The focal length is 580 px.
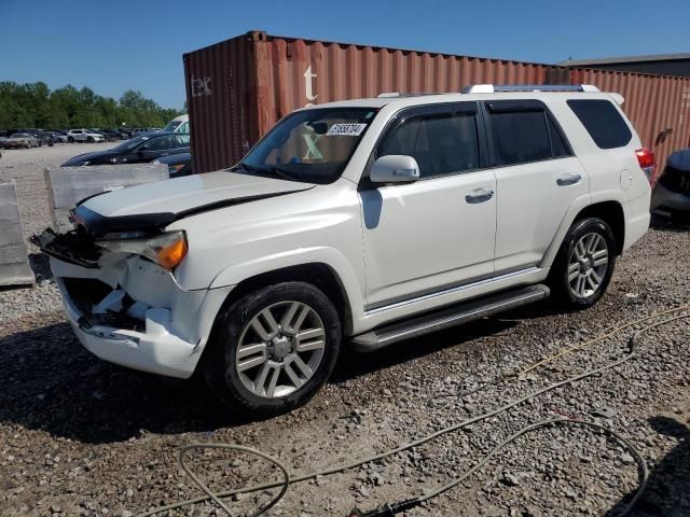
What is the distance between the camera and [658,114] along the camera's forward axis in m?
12.7

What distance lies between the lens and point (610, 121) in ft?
17.2

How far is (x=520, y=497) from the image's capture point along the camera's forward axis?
9.01 feet

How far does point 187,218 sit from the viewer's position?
10.3 ft

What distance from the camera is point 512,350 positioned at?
4426mm

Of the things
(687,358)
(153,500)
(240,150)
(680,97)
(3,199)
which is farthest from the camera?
(680,97)

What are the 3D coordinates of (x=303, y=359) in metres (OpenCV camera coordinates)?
(-0.25, 0.62, 3.59)

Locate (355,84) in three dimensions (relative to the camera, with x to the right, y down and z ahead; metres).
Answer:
(0.13, -2.22, 7.46)

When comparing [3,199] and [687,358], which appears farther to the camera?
[3,199]

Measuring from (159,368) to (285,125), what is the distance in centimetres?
238

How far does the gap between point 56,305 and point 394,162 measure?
3912mm

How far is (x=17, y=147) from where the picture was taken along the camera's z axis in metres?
50.9

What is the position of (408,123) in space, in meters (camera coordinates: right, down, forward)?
(0.43, -0.93, 4.00)

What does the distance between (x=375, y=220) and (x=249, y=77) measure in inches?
147

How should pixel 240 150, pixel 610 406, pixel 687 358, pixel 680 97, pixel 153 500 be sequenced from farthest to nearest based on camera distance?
pixel 680 97, pixel 240 150, pixel 687 358, pixel 610 406, pixel 153 500

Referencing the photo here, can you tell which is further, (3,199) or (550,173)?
(3,199)

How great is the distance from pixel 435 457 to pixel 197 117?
6.62m

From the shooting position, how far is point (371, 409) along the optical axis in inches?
141

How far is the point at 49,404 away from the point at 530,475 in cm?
291

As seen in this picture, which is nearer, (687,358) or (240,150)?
(687,358)

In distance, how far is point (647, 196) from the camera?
5.42 metres

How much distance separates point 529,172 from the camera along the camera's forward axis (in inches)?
176

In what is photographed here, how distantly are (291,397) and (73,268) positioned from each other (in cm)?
163
